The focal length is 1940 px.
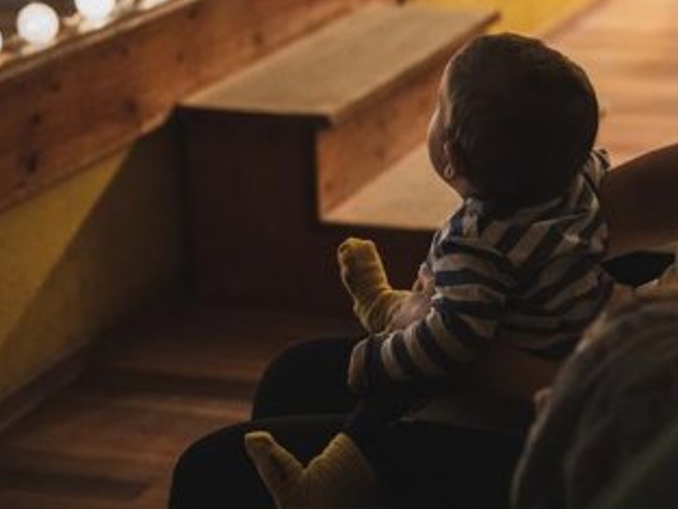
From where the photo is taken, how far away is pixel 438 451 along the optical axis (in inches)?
61.1

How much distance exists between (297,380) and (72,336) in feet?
4.47

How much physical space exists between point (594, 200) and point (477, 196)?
0.13 m

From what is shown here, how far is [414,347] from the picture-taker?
5.67 feet

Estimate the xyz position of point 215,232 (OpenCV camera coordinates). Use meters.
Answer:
(-0.22, -0.04, 3.50)

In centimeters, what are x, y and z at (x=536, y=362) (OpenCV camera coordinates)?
(18, 10, 174)

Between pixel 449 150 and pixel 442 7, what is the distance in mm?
2827

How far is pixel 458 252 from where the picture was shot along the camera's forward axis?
68.6 inches

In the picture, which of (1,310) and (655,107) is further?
(655,107)

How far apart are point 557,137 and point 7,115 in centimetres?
136

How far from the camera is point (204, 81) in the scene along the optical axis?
11.5 feet

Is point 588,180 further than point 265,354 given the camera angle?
No

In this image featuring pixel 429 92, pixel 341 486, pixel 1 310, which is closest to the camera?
pixel 341 486

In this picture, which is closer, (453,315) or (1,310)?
(453,315)

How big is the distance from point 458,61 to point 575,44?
13.3 ft

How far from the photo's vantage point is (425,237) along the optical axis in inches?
128

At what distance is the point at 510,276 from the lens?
5.72ft

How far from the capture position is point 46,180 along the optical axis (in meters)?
2.99

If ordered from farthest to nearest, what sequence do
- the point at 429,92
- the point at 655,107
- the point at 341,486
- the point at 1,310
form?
the point at 655,107 → the point at 429,92 → the point at 1,310 → the point at 341,486

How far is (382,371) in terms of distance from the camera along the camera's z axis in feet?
5.72

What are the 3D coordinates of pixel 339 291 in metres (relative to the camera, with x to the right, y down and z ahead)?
(0.00, 0.07, 3.45)

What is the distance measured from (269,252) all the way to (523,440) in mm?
1976

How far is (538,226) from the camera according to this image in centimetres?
173
